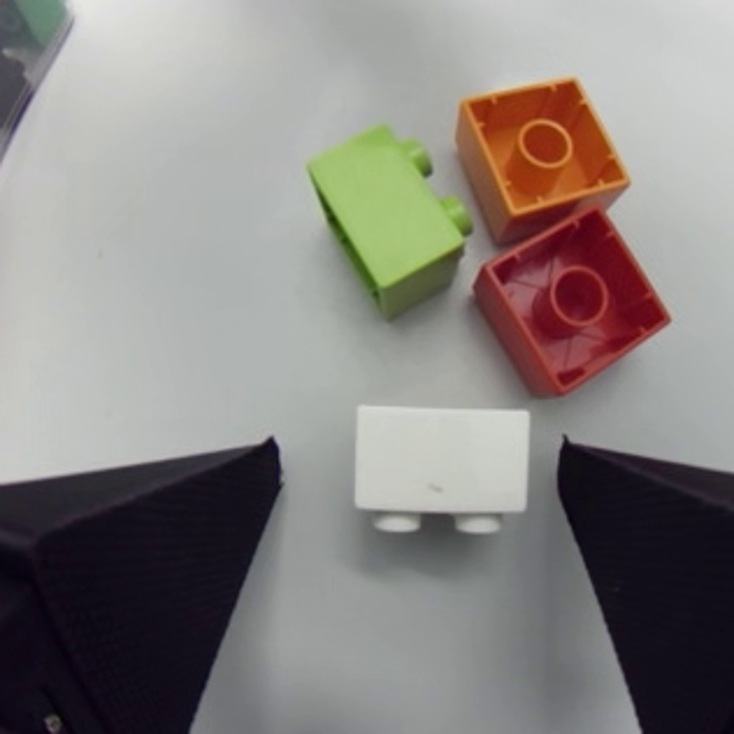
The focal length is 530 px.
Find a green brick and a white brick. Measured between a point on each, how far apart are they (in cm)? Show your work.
Green brick: at (386, 219), depth ≈ 10.0 cm
White brick: at (440, 463), depth ≈ 9.2 cm
Offset across the image ≈ 4.6 cm
Depth offset = 10.0 − 9.2 = 0.8 cm
Straight-line distance = √(offset across the image² + depth offset²) = √(4.6² + 0.8²) = 4.7 cm
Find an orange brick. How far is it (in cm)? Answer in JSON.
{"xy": [544, 154], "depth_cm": 12.2}
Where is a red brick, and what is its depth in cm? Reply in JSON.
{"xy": [572, 296], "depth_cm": 11.5}
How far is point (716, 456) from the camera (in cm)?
12.3
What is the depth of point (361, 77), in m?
0.142
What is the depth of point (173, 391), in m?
0.124
